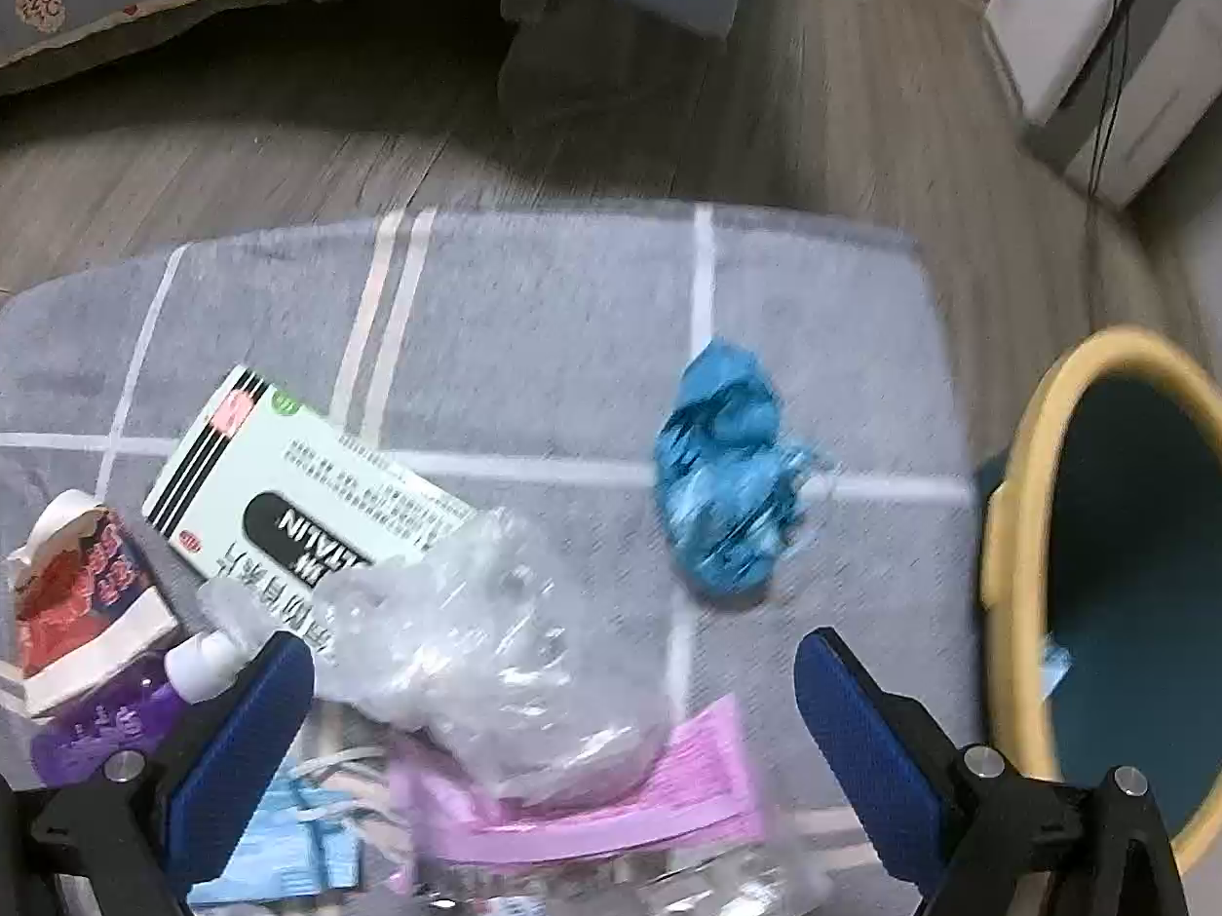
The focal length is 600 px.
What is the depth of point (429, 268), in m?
0.231
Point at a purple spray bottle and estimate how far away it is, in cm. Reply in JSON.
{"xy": [112, 725], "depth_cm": 15.6}
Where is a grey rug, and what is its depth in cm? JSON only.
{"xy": [543, 305], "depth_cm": 22.3}
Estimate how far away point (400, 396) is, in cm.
21.7
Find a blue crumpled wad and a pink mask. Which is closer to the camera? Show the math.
Blue crumpled wad: pixel (727, 461), depth ≈ 17.9 cm
Pink mask: pixel (668, 809), depth ≈ 14.5 cm
Comparison: 14.5 < 17.9
Closer: pink mask
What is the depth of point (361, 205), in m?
0.535
